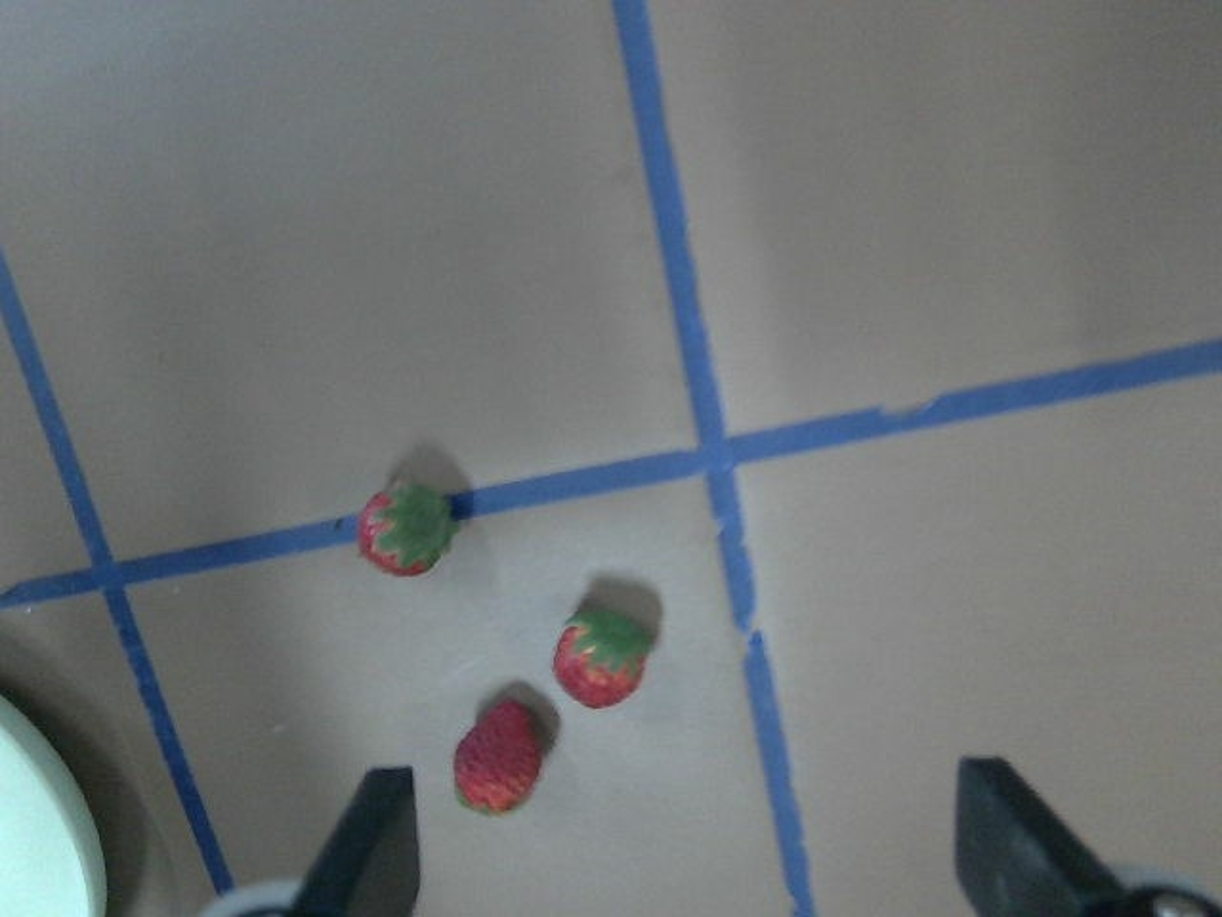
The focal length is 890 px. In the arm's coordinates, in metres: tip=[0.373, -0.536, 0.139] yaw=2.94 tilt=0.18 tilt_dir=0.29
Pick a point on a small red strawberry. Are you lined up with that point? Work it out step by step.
Small red strawberry: at (405, 530)
Where the gripper would land: (721, 552)
Offset right in the picture ≈ -0.100 m
Offset up in the picture ≈ 0.014 m
Picture right, in the arm's axes = (cos(yaw), sin(yaw)) = (cos(2.94), sin(2.94)) = (-0.980, 0.200)
Picture up, in the arm's axes = (-sin(yaw), cos(yaw)) = (-0.200, -0.980)
Move = offset right · picture right + offset up · picture up = -0.100 · (-0.980, 0.200) + 0.014 · (-0.200, -0.980) = (0.095, -0.034) m
Goal = tip + move = (0.373, -0.536) + (0.095, -0.034) = (0.468, -0.570) m
Distance to move = √(0.095² + (-0.034)²) = 0.101 m
Lined up (within 0.02 m)? 0.101 ≥ 0.02, so no
